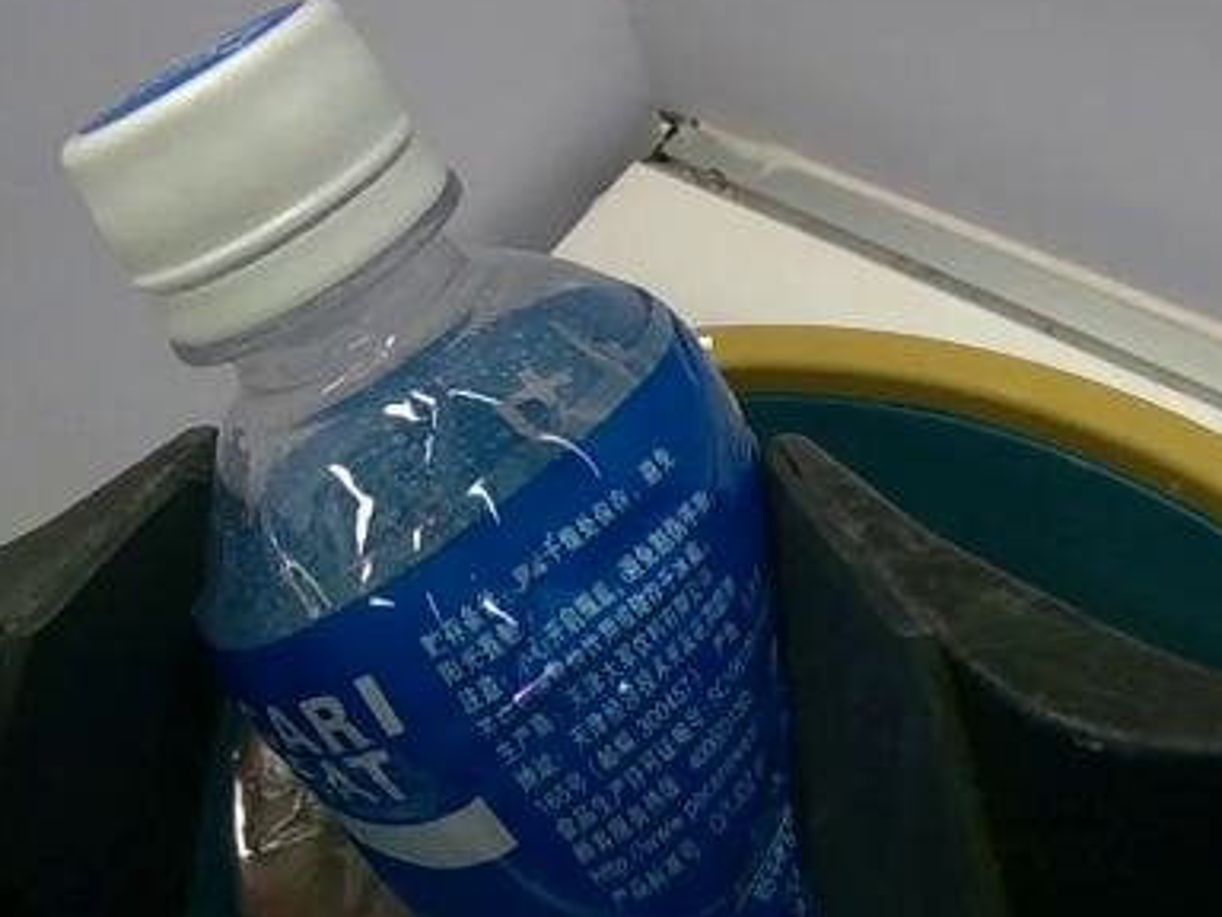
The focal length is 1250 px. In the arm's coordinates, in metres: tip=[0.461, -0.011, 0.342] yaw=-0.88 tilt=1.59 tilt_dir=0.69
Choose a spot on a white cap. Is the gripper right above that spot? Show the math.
White cap: pixel (246, 179)
Where the gripper would land: (507, 462)
Error right in the picture ≈ -0.013 m
Error up in the picture ≈ -0.001 m
Picture right, in the arm's axes = (cos(yaw), sin(yaw)) = (cos(-0.88), sin(-0.88)) = (0.637, -0.771)
Picture up, in the arm's axes = (-sin(yaw), cos(yaw)) = (0.771, 0.637)
Move = error right * picture right + error up * picture up = -0.013 * (0.637, -0.771) + (-0.001) * (0.771, 0.637) = (-0.009, 0.009) m
Goal = tip + move = (0.461, -0.011) + (-0.009, 0.009) = (0.452, -0.002) m
Length of the move = sqrt((-0.009)^2 + 0.009^2) = 0.013 m
Lined up (within 0.02 m)? 0.013 < 0.02, so yes
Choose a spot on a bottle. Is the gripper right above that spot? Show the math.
Bottle: pixel (488, 603)
Where the gripper would land: (507, 462)
Error right in the picture ≈ 0.004 m
Error up in the picture ≈ -0.032 m
Picture right, in the arm's axes = (cos(yaw), sin(yaw)) = (cos(-0.88), sin(-0.88)) = (0.637, -0.771)
Picture up, in the arm's axes = (-sin(yaw), cos(yaw)) = (0.771, 0.637)
Move = error right * picture right + error up * picture up = 0.004 * (0.637, -0.771) + (-0.032) * (0.771, 0.637) = (-0.022, -0.023) m
Goal = tip + move = (0.461, -0.011) + (-0.022, -0.023) = (0.439, -0.034) m
Length of the move = sqrt((-0.022)^2 + (-0.023)^2) = 0.032 m
Lined up (within 0.02 m)? 0.032 >= 0.02, so no
